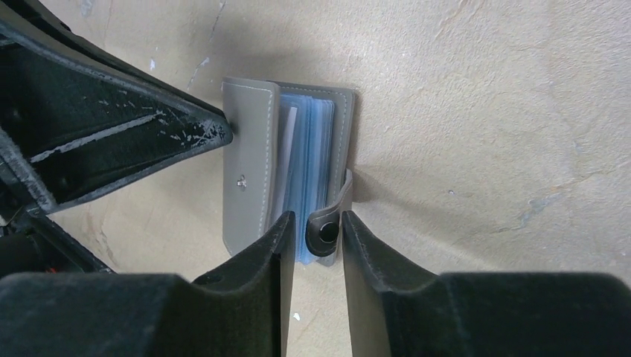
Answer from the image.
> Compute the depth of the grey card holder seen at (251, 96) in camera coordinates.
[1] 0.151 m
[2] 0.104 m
[1] 0.151 m
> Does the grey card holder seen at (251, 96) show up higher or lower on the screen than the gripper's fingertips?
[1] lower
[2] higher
[2] higher
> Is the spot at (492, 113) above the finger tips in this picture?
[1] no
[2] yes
[2] yes
